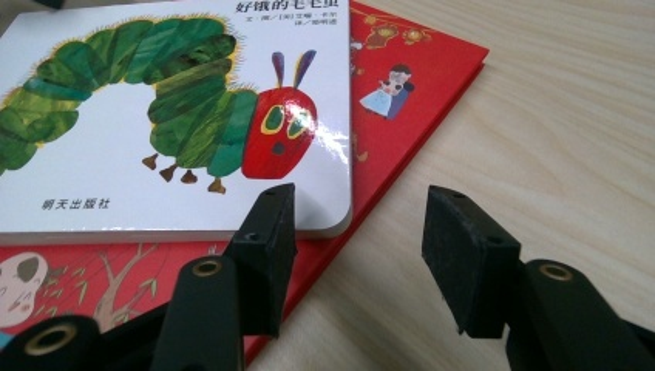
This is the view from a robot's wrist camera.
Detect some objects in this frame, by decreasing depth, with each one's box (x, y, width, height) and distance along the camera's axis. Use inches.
1. red hardcover book: [0, 3, 488, 343]; 5.8 in
2. white caterpillar book: [0, 0, 352, 246]; 5.2 in

